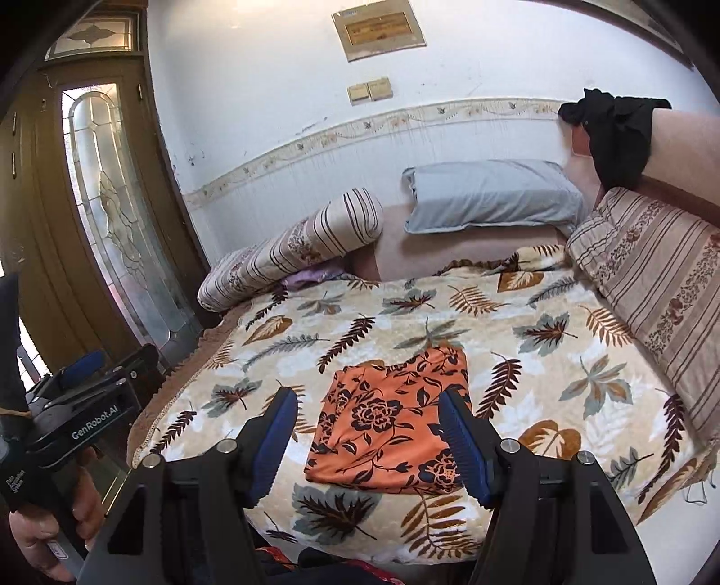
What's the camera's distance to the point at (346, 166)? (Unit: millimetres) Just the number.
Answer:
1012
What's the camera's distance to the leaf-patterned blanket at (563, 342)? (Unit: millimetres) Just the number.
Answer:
471
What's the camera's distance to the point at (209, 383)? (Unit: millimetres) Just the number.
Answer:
640
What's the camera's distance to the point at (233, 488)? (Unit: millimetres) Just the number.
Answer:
64
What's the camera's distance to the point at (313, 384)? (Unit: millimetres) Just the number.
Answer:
569
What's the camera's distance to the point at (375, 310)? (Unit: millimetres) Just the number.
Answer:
769
